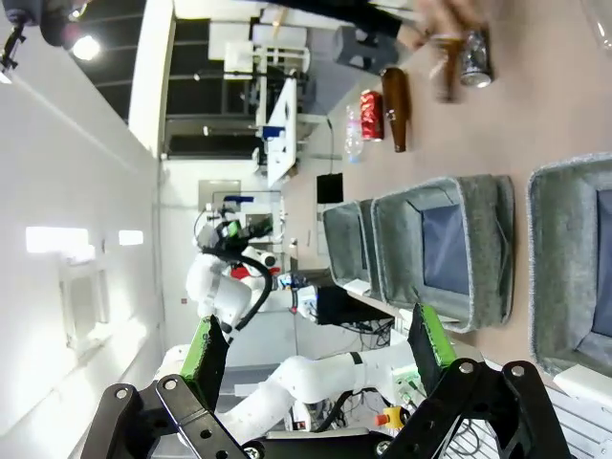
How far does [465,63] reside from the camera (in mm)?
449

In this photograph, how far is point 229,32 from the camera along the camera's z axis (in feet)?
18.114

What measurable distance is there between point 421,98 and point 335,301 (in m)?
1.486

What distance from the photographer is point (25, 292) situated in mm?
1580

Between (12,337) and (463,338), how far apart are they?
6.869ft

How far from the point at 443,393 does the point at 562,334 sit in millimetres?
363

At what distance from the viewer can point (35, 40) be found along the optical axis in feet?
4.733

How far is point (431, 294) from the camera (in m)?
0.641

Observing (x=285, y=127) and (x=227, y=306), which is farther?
(x=285, y=127)

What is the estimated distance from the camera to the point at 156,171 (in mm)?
5239

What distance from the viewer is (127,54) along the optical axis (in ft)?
15.704

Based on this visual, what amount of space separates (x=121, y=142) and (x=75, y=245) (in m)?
1.659

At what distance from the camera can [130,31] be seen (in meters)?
4.746

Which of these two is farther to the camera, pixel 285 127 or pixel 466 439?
pixel 285 127

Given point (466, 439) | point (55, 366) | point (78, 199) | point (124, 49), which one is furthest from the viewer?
point (124, 49)

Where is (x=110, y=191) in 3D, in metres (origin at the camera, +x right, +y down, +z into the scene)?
(-2.049, -0.468, 3.236)

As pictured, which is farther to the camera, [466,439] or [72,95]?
[72,95]

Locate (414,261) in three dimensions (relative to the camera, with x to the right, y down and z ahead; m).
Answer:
(0.222, 0.051, 0.694)

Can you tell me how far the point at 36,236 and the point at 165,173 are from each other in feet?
12.695

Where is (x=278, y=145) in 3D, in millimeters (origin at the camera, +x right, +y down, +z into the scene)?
(-199, -651, 2445)

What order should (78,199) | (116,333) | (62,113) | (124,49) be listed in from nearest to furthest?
1. (62,113)
2. (78,199)
3. (116,333)
4. (124,49)

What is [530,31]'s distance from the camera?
0.349 meters

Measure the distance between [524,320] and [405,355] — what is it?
1.929 ft
